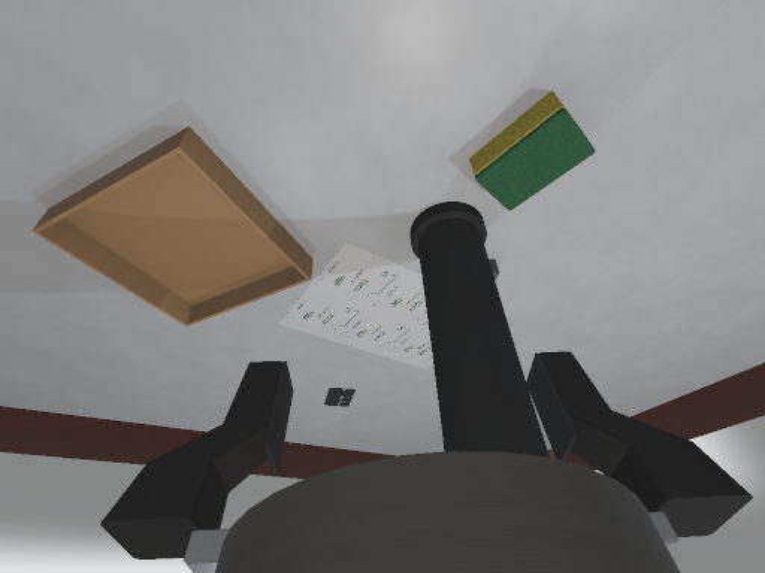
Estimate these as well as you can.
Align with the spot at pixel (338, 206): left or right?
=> Left, as far as I can tell.
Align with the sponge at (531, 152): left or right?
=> Right, as far as I can tell.
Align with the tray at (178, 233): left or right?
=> Left, as far as I can tell.
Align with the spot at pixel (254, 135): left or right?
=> Left, as far as I can tell.
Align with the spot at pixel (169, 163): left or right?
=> Left, as far as I can tell.
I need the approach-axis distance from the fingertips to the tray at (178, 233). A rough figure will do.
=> 34 cm or so.
